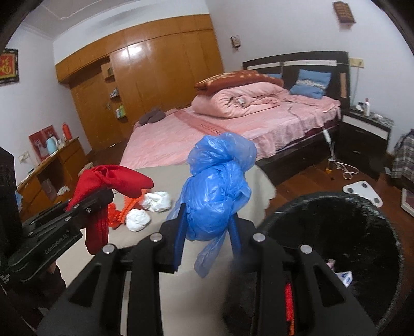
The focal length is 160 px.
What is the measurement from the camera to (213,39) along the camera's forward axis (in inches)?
102.69

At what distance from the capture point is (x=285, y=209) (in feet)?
0.864

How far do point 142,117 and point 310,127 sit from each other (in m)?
1.903

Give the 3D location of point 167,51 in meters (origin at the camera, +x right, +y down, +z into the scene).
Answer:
(-0.824, -2.386, 2.475)

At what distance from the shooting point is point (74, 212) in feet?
0.321

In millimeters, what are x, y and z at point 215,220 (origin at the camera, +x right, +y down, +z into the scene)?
(5, 33, 100)

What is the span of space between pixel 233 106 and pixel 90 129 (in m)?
3.605

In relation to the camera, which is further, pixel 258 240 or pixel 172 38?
pixel 172 38

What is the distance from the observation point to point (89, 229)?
0.121 metres

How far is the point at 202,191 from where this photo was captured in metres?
0.110

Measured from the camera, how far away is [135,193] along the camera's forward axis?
0.171 meters

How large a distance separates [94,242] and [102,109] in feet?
12.896

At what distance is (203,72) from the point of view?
295.1 centimetres

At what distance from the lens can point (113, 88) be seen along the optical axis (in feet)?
8.446

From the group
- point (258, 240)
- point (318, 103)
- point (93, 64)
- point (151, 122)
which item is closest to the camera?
point (258, 240)

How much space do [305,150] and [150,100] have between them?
2912 millimetres

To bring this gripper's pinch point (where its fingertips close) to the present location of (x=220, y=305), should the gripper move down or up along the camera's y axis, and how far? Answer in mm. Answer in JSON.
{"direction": "down", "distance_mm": 163}

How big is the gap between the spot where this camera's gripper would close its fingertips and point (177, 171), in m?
0.407

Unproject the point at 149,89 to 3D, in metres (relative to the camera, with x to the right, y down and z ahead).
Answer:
(-1.165, -1.604, 2.739)

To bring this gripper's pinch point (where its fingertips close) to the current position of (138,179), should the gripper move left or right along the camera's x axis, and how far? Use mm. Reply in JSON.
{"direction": "left", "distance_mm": 83}

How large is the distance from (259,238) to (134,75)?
3402mm

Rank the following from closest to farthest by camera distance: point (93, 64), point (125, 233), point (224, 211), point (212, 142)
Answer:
point (224, 211)
point (212, 142)
point (125, 233)
point (93, 64)

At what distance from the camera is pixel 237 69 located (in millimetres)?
2585

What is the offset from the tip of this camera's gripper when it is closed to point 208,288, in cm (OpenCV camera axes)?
(-0.1, 14.9, 6.7)

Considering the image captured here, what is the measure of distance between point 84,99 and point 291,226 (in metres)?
4.251

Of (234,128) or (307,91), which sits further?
(307,91)

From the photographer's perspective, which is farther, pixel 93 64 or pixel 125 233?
pixel 93 64
